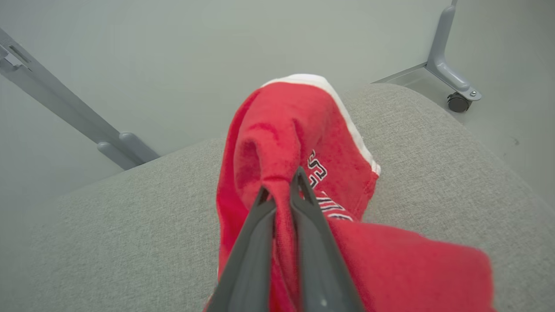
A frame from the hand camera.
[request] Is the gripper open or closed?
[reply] Closed on the fabric
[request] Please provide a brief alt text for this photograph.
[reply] A wrist-mounted camera view shows red fabric with white trim above a grey textured surface.
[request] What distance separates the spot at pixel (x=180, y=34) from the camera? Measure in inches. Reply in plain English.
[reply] About 17.8 in.
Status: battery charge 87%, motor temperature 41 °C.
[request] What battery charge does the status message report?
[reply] The status message reports a battery charge of 87%.
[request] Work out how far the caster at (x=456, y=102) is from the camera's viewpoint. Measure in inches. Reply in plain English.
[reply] The depth is 27.4 in.
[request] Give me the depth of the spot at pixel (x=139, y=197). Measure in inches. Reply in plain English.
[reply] It's roughly 10.5 in from the lens.
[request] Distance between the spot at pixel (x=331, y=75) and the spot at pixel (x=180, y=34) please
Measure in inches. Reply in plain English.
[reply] That's roughly 16.0 in.
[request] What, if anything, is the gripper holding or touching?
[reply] The gripper is holding a piece of red fabric with white trim.
